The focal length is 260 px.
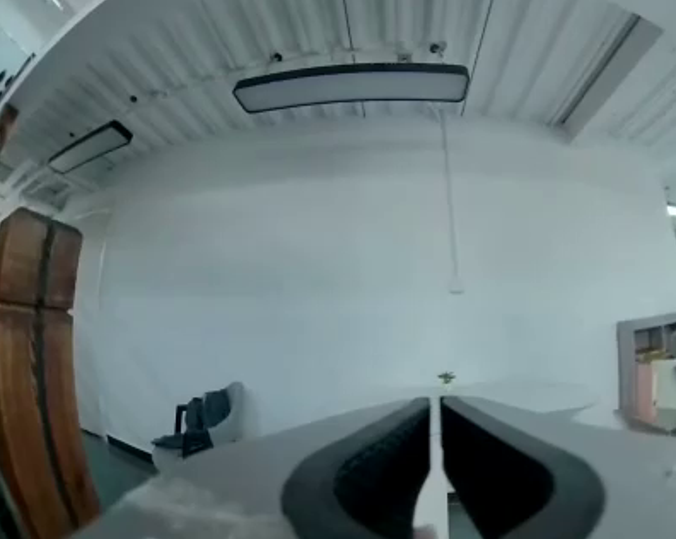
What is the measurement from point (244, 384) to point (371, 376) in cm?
76.6

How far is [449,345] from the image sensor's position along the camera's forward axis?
4.131ft

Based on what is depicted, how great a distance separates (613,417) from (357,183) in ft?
7.36

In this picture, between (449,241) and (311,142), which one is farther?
(311,142)

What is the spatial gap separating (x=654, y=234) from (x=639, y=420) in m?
1.38

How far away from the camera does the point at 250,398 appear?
4.954ft

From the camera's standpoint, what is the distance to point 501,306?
121.3 cm

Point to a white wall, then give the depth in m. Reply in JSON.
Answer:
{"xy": [384, 268], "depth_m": 1.422}

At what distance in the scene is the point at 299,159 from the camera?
1693mm

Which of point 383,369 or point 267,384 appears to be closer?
point 383,369

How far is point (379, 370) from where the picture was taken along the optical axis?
1.34 m

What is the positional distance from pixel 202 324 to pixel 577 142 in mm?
2903

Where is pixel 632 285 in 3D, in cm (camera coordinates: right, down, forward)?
(187.8, 12.0, 96.1)

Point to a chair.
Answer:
(198,425)

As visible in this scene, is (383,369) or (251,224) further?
(251,224)

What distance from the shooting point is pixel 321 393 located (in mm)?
1402

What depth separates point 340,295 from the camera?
4.793ft

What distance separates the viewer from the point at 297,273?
1.55 meters

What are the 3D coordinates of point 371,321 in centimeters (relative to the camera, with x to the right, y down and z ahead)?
(17.2, 28.5, 139.3)
